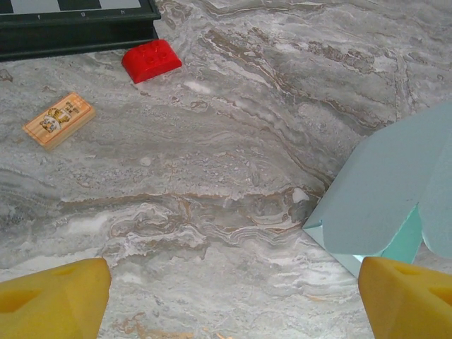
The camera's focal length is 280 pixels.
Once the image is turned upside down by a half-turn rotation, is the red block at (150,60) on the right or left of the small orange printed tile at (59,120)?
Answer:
left
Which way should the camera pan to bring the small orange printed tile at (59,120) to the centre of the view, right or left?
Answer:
left
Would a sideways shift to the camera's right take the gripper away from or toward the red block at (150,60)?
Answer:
away from
